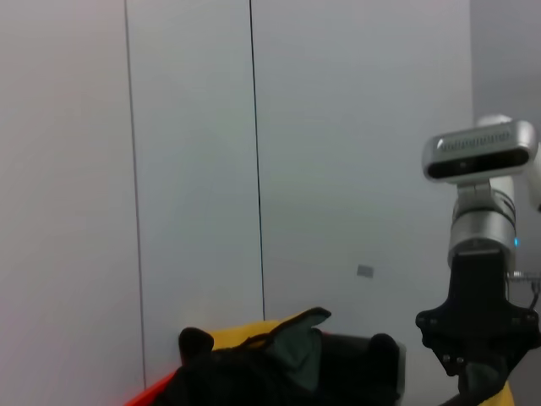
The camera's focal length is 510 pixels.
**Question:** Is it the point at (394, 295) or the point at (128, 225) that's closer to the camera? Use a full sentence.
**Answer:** Measured from the camera, the closer of the point at (394, 295) and the point at (128, 225) is the point at (128, 225).

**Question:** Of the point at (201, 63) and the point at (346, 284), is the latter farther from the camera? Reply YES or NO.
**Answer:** YES

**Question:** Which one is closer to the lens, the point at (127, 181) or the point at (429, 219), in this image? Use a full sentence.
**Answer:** For the point at (127, 181) versus the point at (429, 219), closer to the camera is the point at (127, 181).

